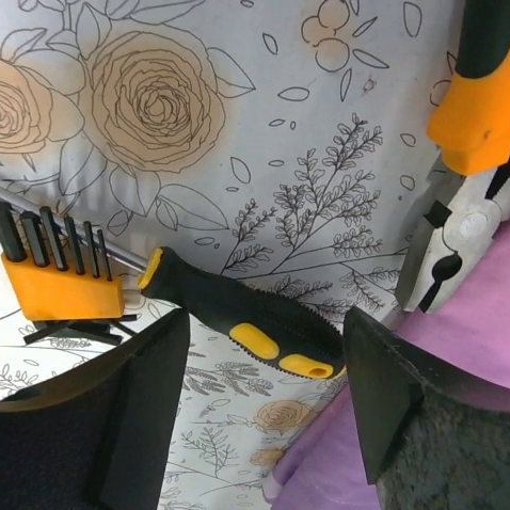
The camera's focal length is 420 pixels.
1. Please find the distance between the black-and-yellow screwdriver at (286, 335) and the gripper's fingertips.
1.2 centimeters
